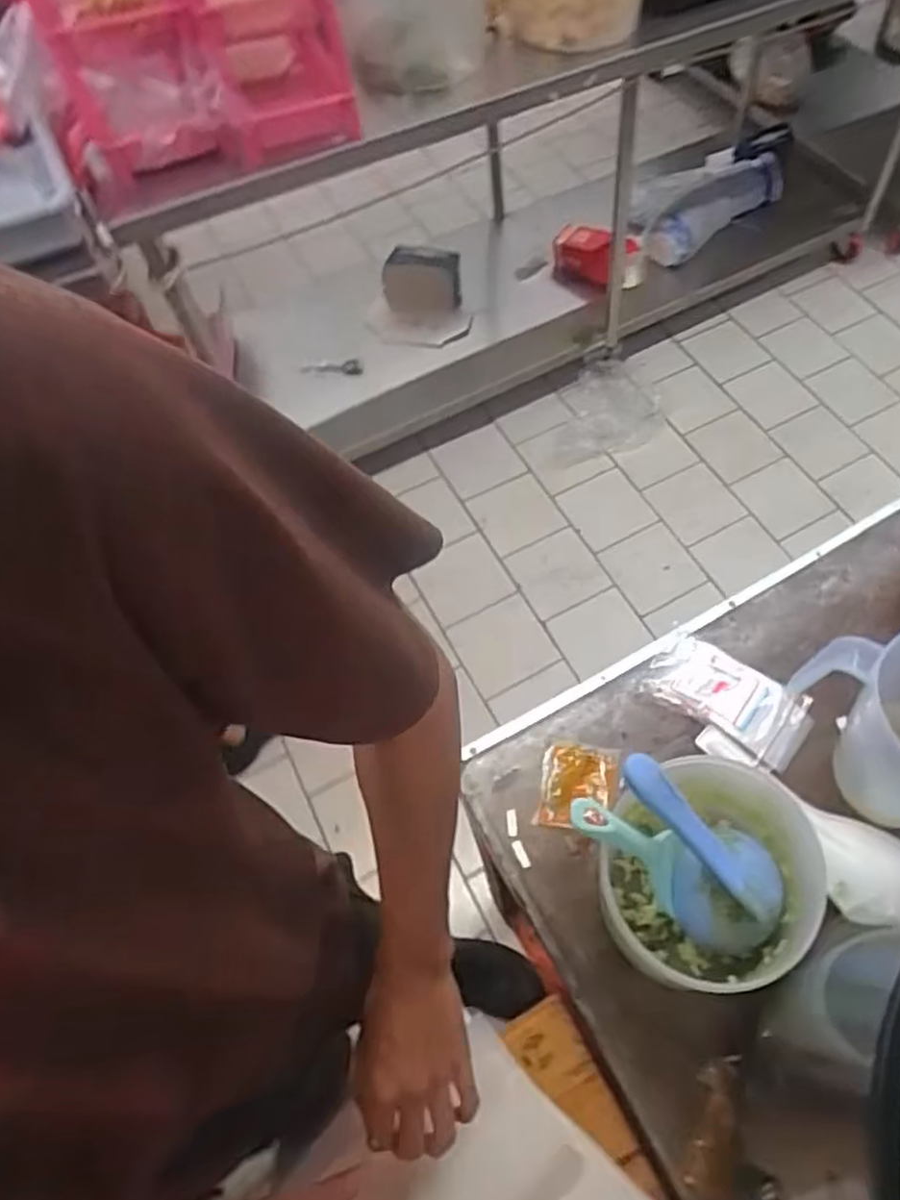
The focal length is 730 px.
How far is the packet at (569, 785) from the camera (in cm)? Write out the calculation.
Edges: (567, 743), (567, 828)
Real size ~ 8.2 cm
Size in the image = 828 - 743 = 85 px
Distance = focal length * real size / size in the image = 730 * 8.2 / 85 = 70.4 cm
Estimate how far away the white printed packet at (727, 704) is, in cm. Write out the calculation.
Edges: (651, 659), (800, 745)
Real size ~ 17.3 cm
Size in the image = sqrt((800 - 651)**2 + (745 - 659)**2) = 172 px
Distance = focal length * real size / size in the image = 730 * 17.3 / 172 = 73.4 cm
